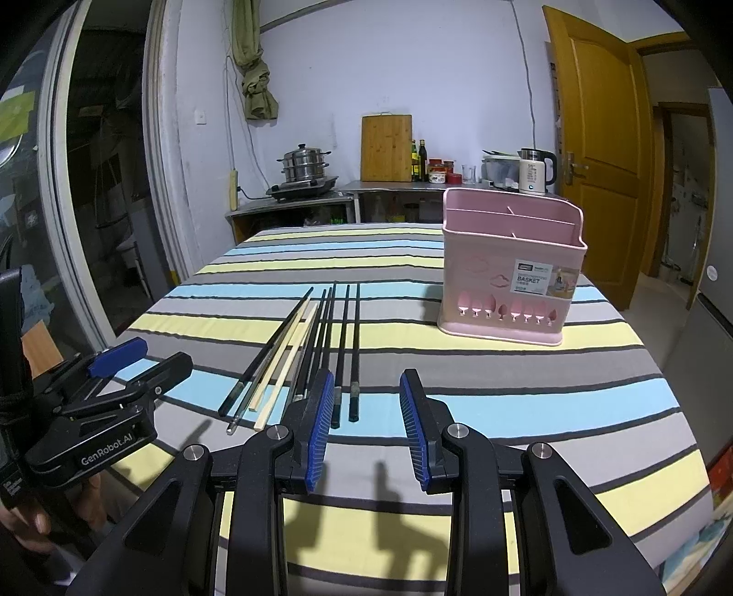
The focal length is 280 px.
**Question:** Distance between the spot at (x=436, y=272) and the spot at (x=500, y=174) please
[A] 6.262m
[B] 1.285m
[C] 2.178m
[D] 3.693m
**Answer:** [B]

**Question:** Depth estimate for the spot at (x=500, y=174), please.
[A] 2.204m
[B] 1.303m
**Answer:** [B]

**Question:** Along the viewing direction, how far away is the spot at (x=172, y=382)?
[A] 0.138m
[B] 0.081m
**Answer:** [A]

